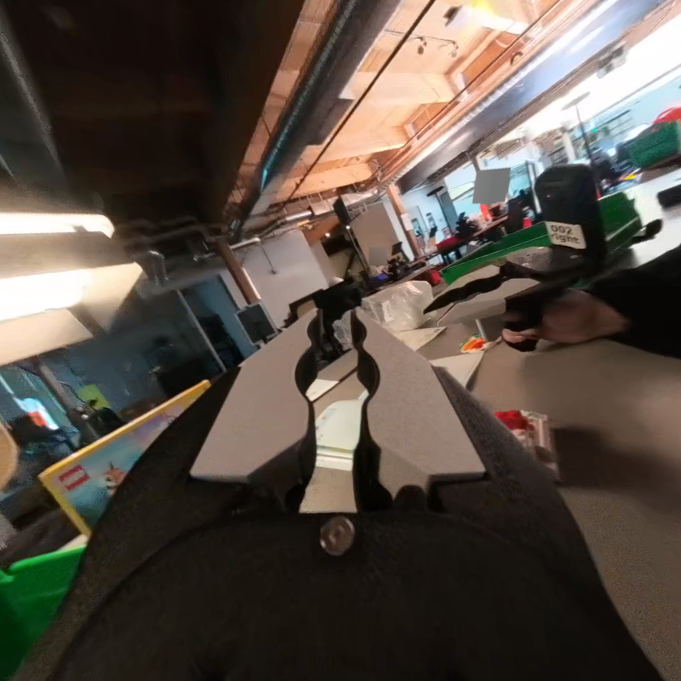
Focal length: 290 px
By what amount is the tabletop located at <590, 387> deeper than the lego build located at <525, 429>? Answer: 0.06 m.
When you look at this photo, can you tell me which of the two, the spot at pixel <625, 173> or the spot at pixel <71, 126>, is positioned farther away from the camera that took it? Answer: The spot at pixel <625, 173>.
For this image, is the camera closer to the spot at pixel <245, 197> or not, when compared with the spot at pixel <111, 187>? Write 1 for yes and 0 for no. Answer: 0
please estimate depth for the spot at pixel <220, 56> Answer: 2.69 m.
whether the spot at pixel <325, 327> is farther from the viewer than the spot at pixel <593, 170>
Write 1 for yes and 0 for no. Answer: 1
